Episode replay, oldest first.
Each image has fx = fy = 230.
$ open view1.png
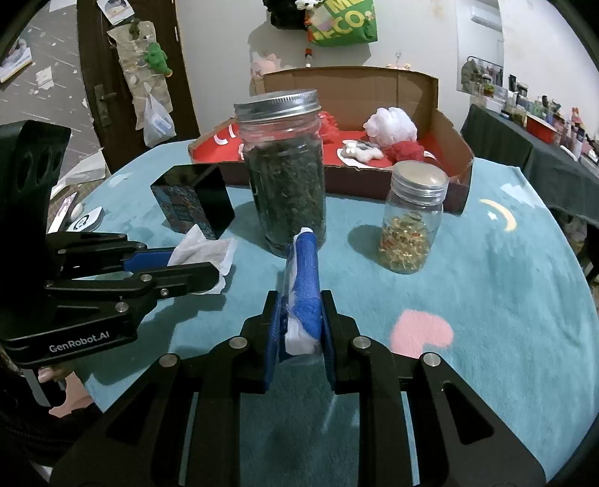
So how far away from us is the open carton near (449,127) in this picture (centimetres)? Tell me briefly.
23.6 centimeters or so.
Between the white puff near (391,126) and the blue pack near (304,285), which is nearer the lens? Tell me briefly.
The closer one is the blue pack.
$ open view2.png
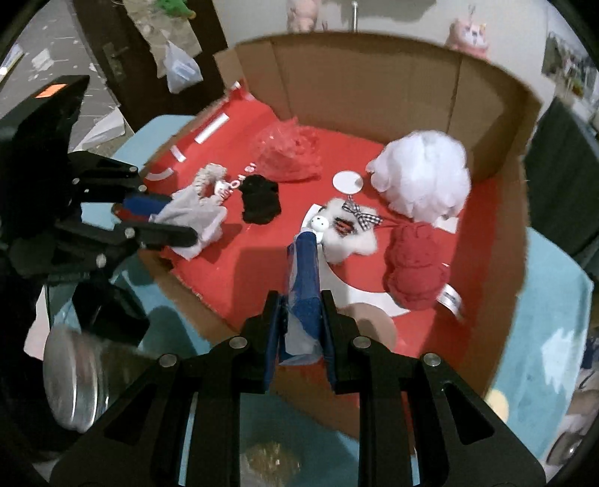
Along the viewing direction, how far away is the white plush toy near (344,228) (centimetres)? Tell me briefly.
18.6 centimeters from the camera.
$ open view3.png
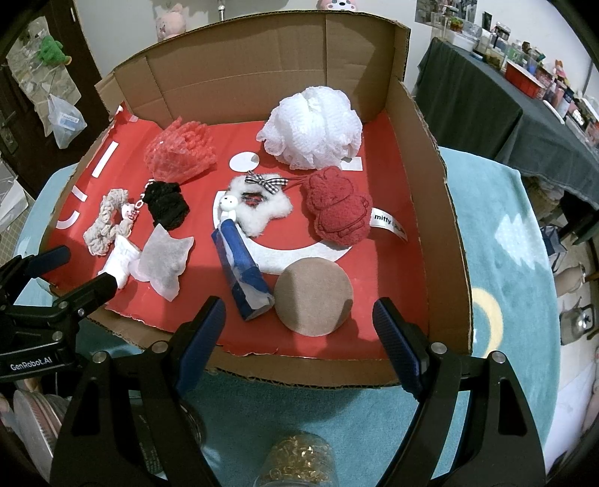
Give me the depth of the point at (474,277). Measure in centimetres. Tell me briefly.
15.4 centimeters, roughly.
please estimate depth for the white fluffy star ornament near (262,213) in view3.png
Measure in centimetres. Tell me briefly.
It's 17.8 centimeters away.
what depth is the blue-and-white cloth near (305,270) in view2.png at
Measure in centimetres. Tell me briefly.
That's 11.8 centimeters.
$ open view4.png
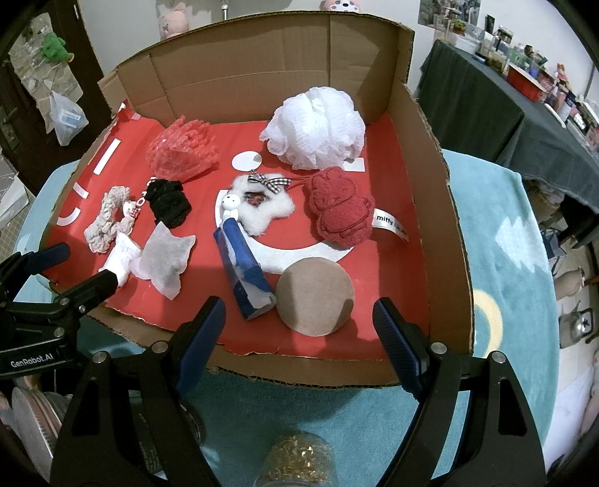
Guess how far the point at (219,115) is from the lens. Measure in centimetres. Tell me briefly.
About 25.6 centimeters from the camera.
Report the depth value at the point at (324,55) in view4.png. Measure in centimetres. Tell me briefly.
17.8 centimeters, roughly.
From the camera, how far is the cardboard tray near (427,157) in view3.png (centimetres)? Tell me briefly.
Its depth is about 12.7 centimeters.
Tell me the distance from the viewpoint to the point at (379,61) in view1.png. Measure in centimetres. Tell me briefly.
It's 88.0 centimeters away.
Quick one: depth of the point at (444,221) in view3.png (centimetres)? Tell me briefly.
Depth: 10.6 centimeters.
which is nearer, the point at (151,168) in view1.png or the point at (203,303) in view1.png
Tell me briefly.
The point at (203,303) in view1.png, by the look of it.
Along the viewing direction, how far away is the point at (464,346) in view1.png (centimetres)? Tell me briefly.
The camera is 11.3 centimeters from the point at (464,346) in view1.png.
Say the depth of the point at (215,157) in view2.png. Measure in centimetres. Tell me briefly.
Depth: 26.8 centimeters.
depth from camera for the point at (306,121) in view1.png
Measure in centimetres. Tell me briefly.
Around 12.6 centimeters.
